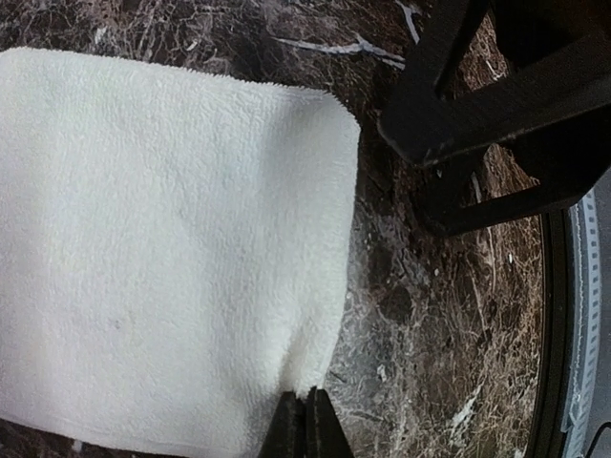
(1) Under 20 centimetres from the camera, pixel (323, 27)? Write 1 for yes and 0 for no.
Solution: 1
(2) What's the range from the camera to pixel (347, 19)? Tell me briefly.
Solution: Maybe 14.2 centimetres.
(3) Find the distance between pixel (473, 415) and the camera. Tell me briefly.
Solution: 14.1 centimetres.
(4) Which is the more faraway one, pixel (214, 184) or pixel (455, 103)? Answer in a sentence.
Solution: Pixel (214, 184) is further away.
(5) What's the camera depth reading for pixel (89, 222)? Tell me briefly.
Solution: 8.4 centimetres, roughly.
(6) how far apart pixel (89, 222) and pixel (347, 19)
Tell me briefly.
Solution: Best guess: 14.8 centimetres.
